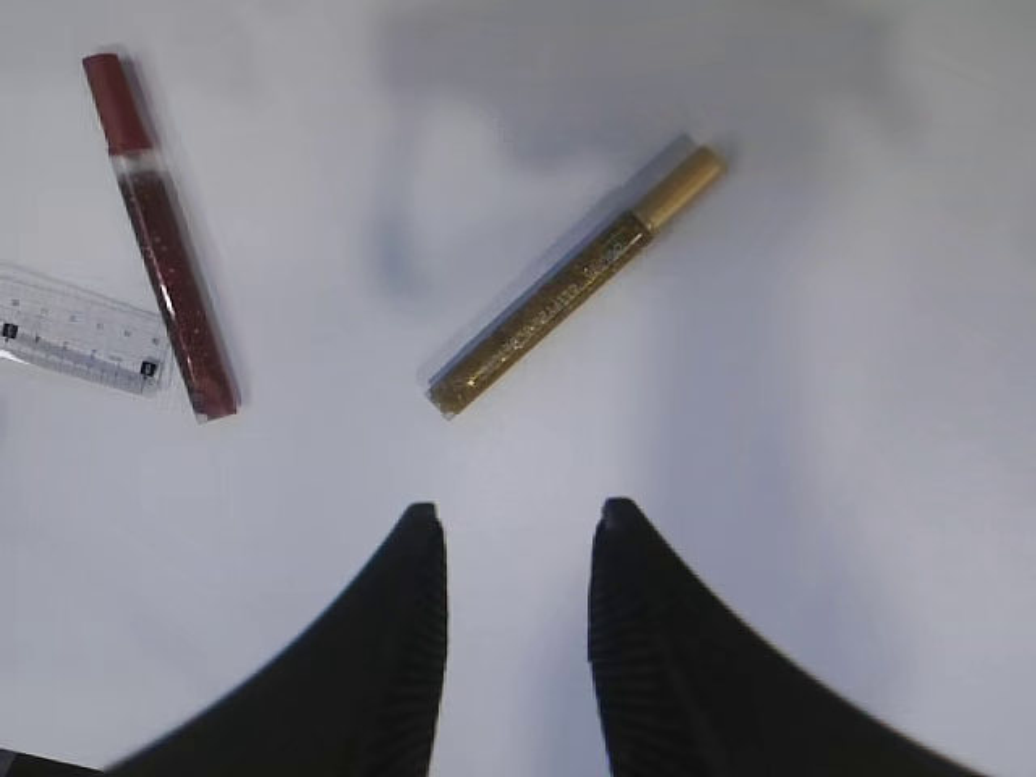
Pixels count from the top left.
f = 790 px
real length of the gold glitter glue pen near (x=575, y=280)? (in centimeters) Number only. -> 13.1
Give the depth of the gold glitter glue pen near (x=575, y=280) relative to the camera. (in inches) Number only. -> 10.9
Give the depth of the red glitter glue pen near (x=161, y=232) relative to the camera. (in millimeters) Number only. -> 283
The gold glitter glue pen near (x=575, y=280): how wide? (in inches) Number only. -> 0.6
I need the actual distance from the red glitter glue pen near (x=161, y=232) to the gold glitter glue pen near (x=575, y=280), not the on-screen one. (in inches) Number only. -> 5.8
